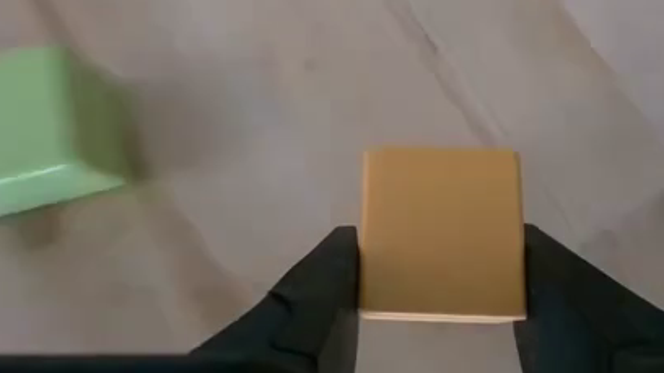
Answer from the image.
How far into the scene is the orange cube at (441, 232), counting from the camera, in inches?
3.7 inches.

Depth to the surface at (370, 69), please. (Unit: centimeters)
14.8 centimeters.

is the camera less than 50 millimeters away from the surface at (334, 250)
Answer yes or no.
No.

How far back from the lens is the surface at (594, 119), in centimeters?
14.1 centimeters.

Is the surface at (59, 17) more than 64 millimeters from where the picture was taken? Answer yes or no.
Yes.

